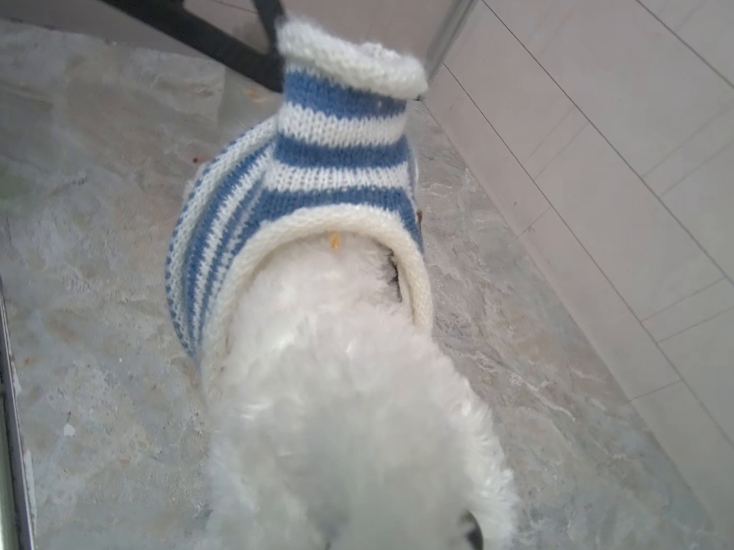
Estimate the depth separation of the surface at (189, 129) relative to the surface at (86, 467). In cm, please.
21.9 cm.
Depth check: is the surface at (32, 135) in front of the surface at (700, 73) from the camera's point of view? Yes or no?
Yes.
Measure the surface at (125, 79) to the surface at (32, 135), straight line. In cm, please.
13.7 cm.
